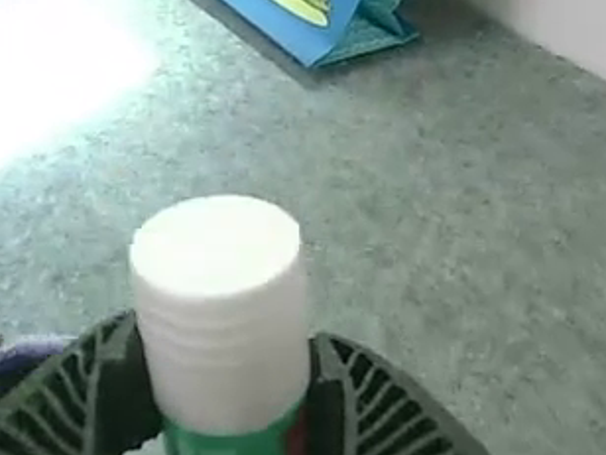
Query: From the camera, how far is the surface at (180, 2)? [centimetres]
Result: Around 58.3 centimetres.
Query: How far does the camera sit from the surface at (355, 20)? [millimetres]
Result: Depth: 521 millimetres.
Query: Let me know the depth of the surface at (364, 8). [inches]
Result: Estimated at 20.4 inches.
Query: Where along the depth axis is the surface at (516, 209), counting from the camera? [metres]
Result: Somewhere near 0.438 metres.
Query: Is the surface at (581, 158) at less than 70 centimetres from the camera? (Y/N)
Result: Y
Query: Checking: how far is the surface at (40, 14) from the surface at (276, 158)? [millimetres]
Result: roughly 215 millimetres
